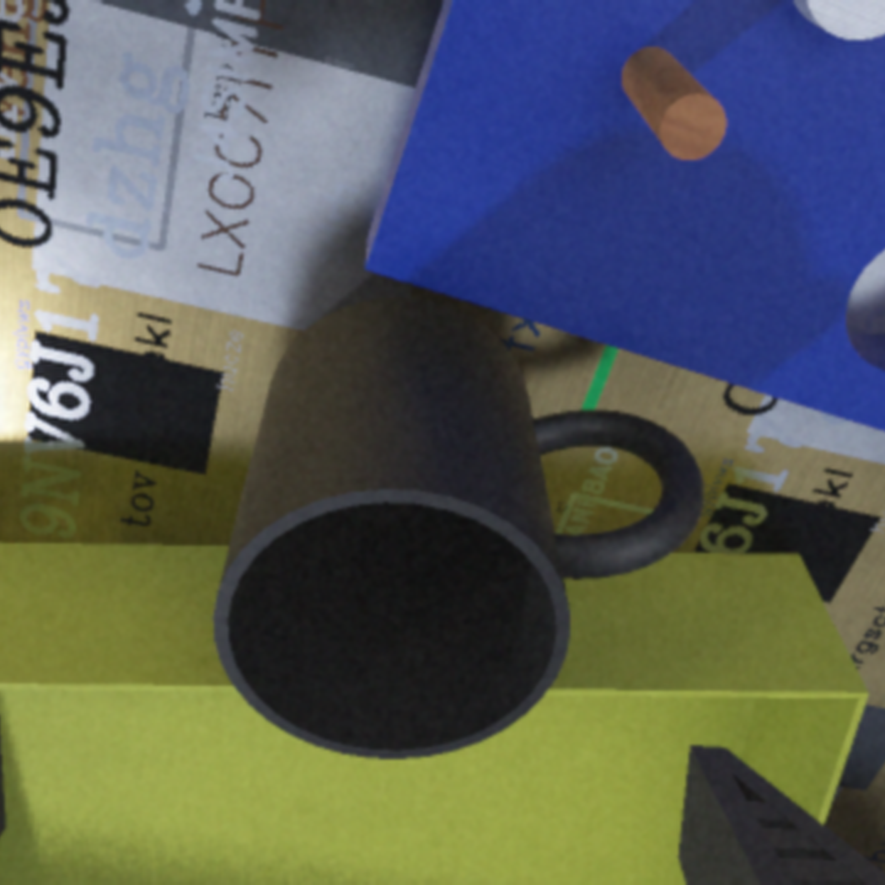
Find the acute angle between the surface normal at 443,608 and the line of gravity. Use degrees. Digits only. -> 90
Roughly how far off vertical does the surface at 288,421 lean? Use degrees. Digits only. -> 0
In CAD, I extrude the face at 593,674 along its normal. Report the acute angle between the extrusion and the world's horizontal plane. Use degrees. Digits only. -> 0
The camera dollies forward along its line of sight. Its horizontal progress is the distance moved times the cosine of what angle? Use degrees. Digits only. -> 58
